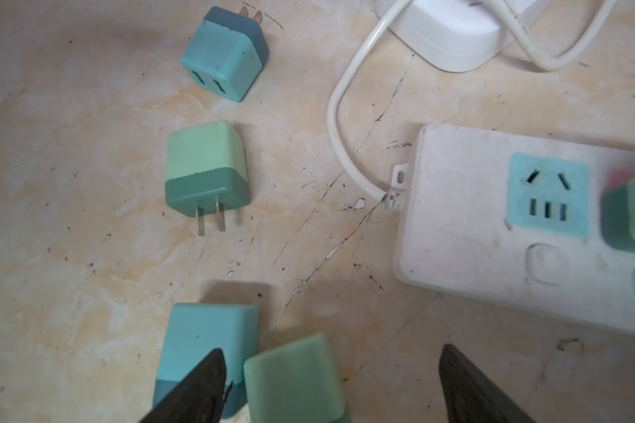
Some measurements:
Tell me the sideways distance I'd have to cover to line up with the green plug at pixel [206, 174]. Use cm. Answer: left by 6.8
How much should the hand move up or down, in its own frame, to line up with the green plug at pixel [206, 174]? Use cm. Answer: up by 4.5
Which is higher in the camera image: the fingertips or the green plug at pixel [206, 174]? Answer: the green plug at pixel [206, 174]
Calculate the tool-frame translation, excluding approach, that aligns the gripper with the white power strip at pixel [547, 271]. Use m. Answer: right by 0.094, up by 0.021
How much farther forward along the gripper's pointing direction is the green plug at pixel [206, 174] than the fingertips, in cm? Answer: 7.7
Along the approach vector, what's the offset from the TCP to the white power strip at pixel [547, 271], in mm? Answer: 24
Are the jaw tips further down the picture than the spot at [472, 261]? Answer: yes
